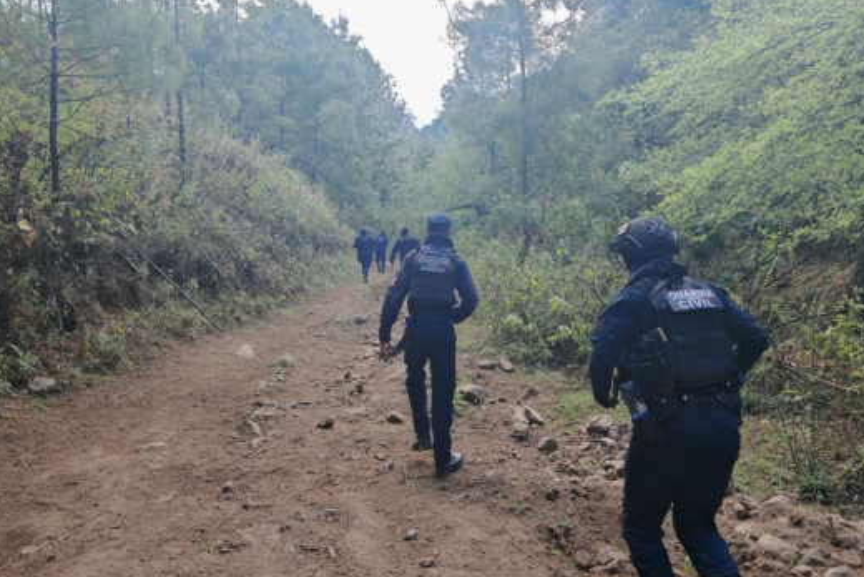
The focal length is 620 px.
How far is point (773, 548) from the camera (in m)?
4.000
